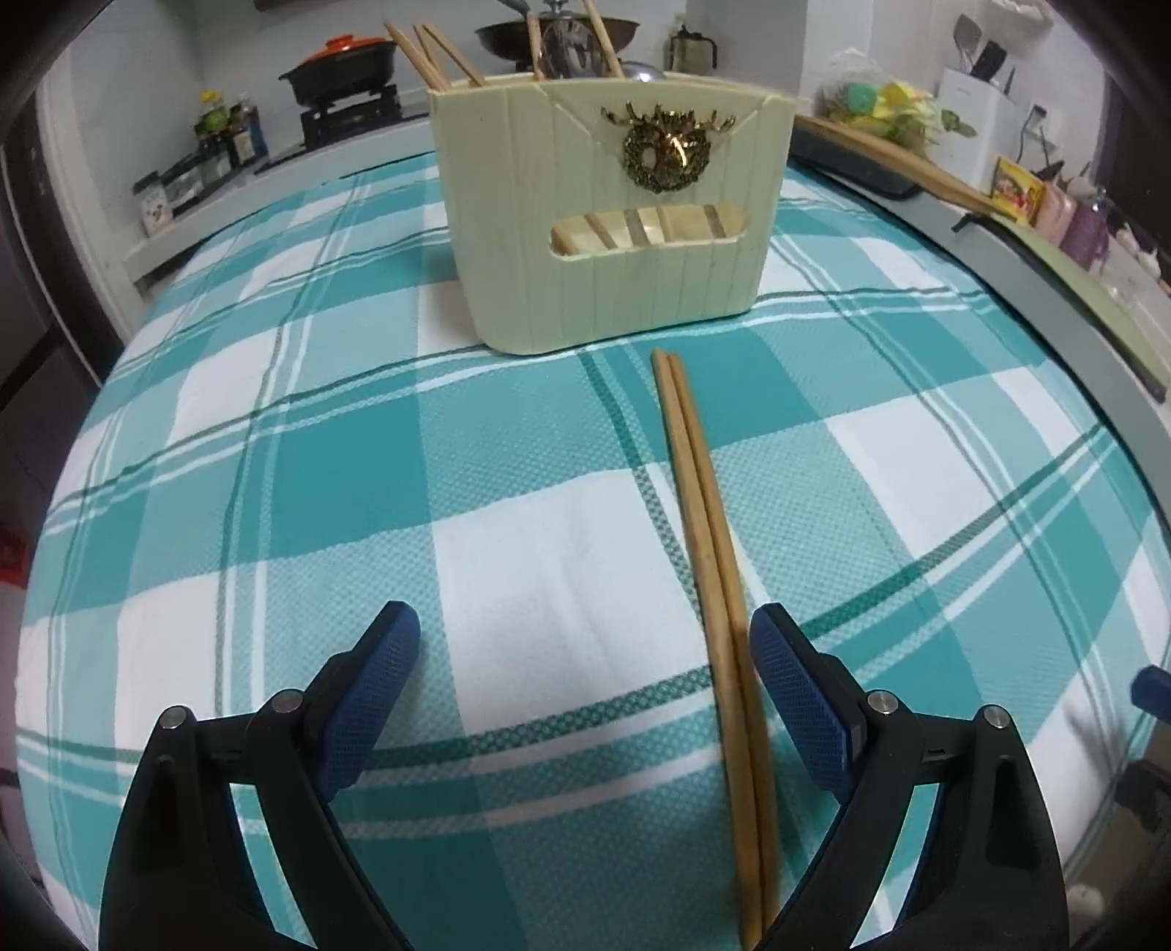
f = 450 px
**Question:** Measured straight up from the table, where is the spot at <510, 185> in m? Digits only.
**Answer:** 0.083

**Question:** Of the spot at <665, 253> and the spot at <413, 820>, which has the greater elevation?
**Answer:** spot at <665, 253>

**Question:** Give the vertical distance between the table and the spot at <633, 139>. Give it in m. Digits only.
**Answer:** 0.098

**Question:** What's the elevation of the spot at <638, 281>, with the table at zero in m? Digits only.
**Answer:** 0.030

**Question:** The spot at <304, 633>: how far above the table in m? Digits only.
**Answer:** 0.000

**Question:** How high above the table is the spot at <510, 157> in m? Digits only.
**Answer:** 0.094

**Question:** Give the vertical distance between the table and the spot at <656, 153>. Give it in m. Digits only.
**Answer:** 0.092

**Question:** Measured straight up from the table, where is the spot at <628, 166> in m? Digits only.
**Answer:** 0.086

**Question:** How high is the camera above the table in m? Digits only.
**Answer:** 0.132

